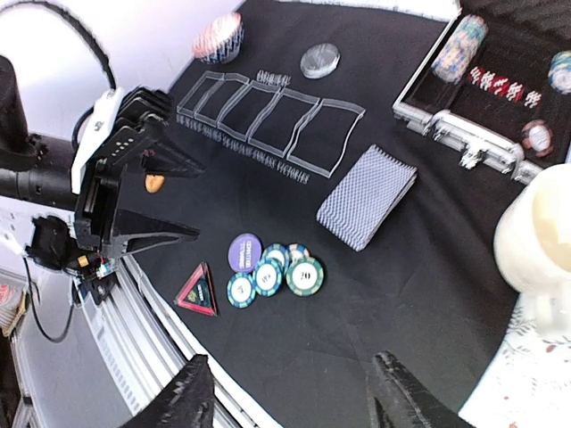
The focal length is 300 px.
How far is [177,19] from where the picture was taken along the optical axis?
56.7 cm

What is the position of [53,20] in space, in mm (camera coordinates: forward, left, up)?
(383, 450, 370)

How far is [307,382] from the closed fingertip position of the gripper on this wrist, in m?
0.21

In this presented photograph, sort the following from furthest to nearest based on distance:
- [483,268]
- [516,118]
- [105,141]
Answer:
[516,118] → [483,268] → [105,141]

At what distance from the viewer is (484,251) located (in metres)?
0.24

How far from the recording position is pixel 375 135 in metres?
0.33

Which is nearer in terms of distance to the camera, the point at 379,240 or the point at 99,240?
the point at 99,240

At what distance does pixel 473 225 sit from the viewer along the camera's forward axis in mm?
255

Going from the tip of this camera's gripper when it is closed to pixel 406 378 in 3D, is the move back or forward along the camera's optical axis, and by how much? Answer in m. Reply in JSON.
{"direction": "back", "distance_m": 0.022}

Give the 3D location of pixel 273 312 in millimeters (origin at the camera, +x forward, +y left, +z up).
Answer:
(317, 15, -108)

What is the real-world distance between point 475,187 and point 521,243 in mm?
106

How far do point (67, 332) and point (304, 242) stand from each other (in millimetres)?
525

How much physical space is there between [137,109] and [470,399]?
338 millimetres

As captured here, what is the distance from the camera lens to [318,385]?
0.874 ft

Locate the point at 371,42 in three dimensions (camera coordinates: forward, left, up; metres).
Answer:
(0.405, -0.129, 0.261)

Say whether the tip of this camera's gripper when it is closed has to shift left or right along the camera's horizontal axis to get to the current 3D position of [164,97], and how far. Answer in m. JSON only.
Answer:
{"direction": "left", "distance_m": 0.073}

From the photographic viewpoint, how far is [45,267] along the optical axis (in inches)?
15.41

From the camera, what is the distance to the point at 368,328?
0.884ft

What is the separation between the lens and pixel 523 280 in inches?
7.70

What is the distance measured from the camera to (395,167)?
0.954ft

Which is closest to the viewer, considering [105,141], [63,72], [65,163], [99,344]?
[105,141]

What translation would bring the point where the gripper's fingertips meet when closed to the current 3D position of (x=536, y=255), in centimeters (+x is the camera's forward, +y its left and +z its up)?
(6.9, -17.3, 2.2)

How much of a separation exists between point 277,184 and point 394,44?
0.902ft

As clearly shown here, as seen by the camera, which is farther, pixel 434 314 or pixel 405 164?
pixel 405 164

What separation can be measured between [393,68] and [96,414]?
715mm

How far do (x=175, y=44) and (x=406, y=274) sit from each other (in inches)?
26.38

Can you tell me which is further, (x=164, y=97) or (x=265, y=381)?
(x=265, y=381)
